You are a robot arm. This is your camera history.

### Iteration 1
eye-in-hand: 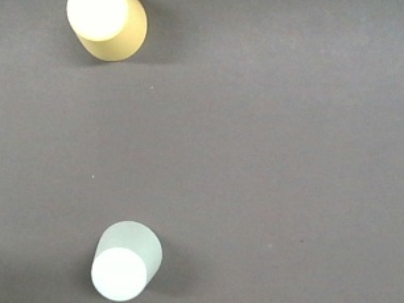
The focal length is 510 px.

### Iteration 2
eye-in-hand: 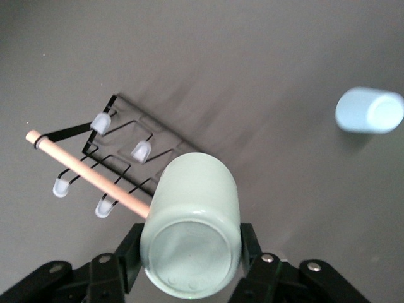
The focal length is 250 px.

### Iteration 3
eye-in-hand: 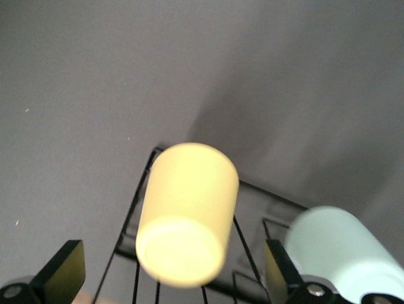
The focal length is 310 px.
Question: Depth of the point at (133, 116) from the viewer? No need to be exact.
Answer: 326 millimetres

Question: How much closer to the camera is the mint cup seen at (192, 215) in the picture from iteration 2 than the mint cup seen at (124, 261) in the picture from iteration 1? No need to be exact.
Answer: 365 millimetres

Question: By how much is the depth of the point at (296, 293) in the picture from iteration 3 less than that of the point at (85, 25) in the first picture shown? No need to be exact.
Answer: 374 millimetres

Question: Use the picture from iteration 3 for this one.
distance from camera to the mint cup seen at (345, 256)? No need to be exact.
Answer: 216 millimetres

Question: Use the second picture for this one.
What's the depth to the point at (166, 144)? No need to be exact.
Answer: 465 millimetres

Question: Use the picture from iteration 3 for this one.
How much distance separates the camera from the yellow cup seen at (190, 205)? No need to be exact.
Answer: 195 millimetres

